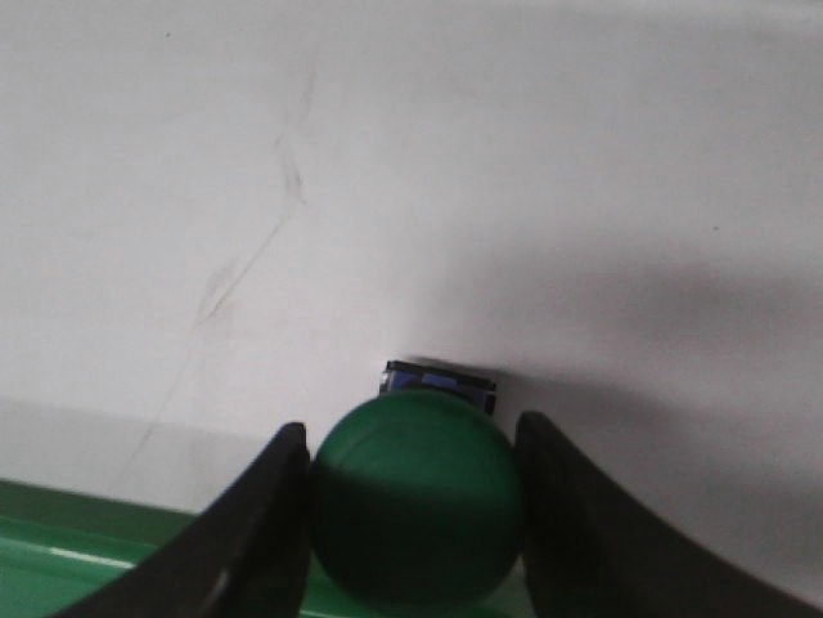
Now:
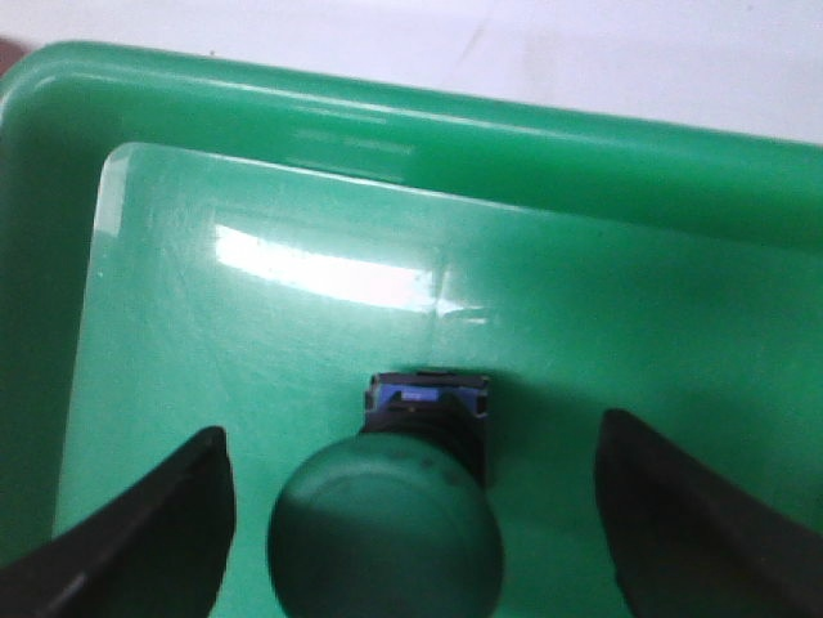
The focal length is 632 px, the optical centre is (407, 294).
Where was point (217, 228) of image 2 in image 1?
out of view
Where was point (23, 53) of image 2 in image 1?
out of view
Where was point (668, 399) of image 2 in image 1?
out of view
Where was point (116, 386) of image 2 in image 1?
out of view
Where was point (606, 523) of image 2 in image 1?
on the gripper
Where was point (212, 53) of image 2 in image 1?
out of view
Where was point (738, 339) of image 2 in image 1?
out of view
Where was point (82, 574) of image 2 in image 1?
on the gripper
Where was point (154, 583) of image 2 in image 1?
on the gripper
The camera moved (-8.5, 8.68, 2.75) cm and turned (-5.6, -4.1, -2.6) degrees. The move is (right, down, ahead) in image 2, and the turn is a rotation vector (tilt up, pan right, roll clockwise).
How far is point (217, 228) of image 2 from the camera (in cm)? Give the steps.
Match in image 1: out of view, so can't triangulate
Estimated depth ≈ 18.5 cm
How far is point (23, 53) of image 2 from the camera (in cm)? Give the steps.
Match in image 1: out of view, so can't triangulate
Estimated depth ≈ 19.2 cm
